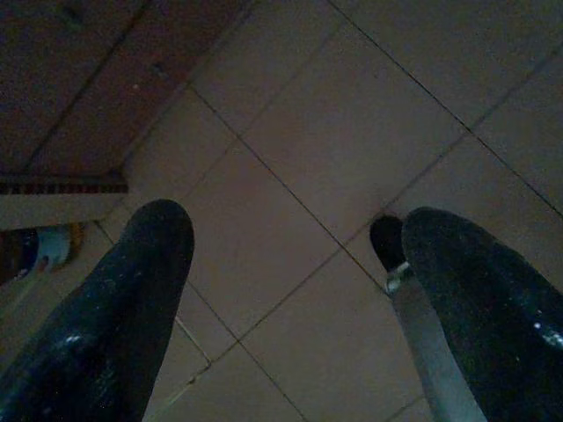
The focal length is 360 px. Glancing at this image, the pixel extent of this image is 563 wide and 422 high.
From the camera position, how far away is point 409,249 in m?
0.103

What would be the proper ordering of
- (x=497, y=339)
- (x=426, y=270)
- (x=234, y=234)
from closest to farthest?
(x=497, y=339) < (x=426, y=270) < (x=234, y=234)

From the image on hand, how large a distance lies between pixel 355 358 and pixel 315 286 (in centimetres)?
15.7

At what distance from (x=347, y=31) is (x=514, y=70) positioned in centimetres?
28.9

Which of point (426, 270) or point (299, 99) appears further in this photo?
point (299, 99)

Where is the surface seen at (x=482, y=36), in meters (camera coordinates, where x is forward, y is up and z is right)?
(0.597, 0.289, 0.331)

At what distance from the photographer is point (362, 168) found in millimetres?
661

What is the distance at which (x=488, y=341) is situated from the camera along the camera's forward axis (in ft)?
0.222

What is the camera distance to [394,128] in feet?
2.101

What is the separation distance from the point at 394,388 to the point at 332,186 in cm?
39.6

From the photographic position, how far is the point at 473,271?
73mm

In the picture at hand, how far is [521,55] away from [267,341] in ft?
2.256

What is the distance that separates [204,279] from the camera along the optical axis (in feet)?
2.500

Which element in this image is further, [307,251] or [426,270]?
[307,251]

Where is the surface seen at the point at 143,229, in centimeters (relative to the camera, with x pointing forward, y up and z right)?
(8.2, -0.5, -3.2)

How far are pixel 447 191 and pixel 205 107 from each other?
49.3 cm

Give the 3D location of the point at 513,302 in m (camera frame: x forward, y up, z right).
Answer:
(0.063, -0.017, 0.040)

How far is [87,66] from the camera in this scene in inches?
19.74

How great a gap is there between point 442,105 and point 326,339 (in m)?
0.482

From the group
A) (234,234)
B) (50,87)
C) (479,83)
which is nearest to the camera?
(50,87)

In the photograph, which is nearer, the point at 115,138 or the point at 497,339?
the point at 497,339

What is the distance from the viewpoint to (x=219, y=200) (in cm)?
74.0

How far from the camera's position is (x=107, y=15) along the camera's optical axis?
0.460 m
